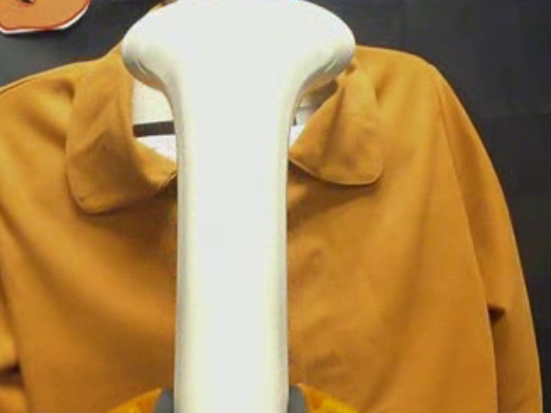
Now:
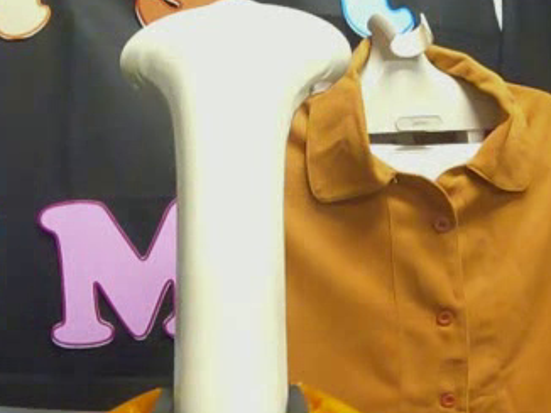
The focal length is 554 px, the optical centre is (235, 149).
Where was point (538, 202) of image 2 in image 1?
[397, 196]
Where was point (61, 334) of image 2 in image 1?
out of view
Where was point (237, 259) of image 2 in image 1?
moved
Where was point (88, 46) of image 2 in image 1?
out of view
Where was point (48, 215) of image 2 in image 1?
out of view
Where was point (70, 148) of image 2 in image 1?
out of view
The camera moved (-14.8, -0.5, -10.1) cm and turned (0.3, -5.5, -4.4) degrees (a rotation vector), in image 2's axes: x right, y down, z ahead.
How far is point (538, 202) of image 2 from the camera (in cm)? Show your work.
Match in image 1: (397, 196)
Lens distortion: too large to triangulate
Depth by eye ≈ 49.0 cm
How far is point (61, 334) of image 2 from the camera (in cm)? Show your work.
Match in image 1: out of view, so can't triangulate
Depth by eye ≈ 93.0 cm
